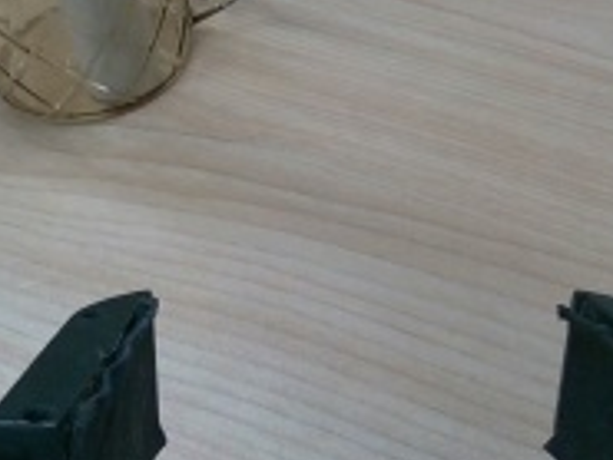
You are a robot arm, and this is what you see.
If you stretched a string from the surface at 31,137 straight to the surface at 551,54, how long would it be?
approx. 16.9cm
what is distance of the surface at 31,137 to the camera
approx. 22.9cm
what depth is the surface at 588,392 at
approx. 9.4cm
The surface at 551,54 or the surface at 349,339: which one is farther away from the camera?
the surface at 551,54
